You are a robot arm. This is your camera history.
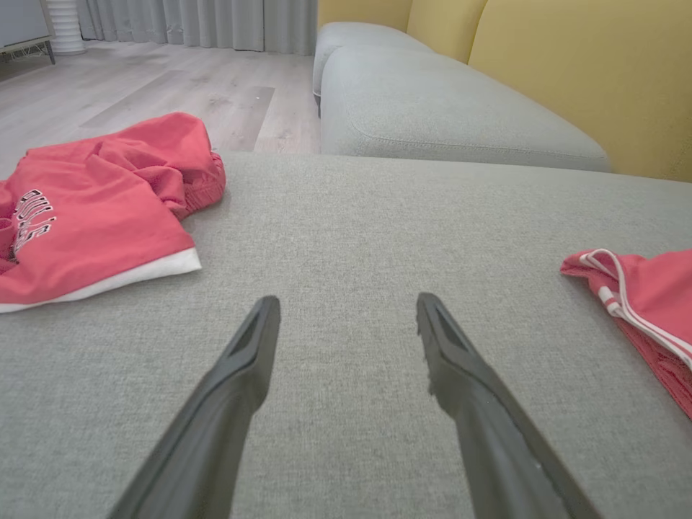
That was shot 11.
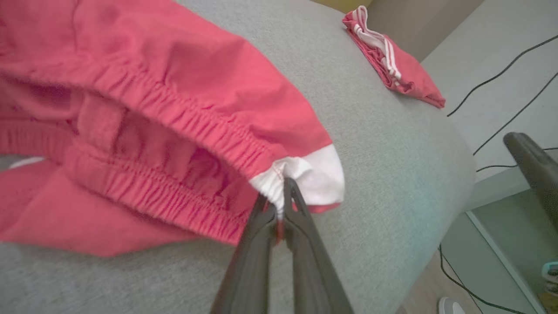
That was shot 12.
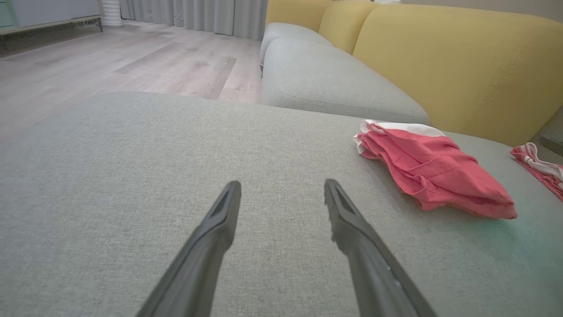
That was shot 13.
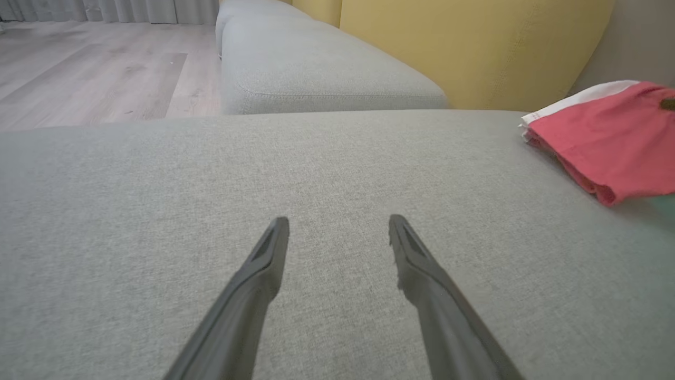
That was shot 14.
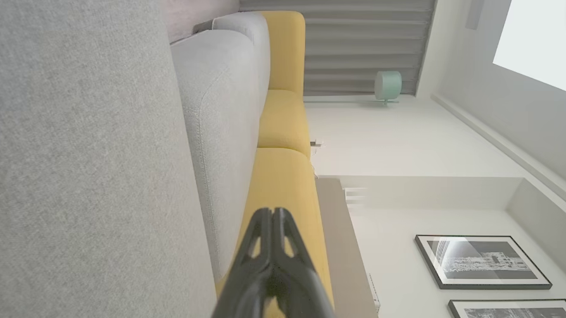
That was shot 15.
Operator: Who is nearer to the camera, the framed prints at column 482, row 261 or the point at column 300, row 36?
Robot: the framed prints at column 482, row 261
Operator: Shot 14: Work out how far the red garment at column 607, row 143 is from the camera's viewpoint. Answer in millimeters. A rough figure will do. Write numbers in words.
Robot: two hundred seventy-eight millimetres
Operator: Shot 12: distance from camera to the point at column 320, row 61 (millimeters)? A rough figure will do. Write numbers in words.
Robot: two hundred sixty-five millimetres
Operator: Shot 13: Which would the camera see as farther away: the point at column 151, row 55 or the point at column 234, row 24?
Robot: the point at column 234, row 24
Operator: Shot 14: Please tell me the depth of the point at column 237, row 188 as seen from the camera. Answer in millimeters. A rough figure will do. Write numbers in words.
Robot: two hundred six millimetres
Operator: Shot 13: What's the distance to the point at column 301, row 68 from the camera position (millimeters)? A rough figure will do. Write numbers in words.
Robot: eight hundred four millimetres
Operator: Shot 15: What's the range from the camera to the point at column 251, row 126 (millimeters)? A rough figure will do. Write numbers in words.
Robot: one thousand two hundred eighty-nine millimetres
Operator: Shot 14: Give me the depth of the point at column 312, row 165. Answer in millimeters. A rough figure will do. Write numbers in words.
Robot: two hundred forty-one millimetres
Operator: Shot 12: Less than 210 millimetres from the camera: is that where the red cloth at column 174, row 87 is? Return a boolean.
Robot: true
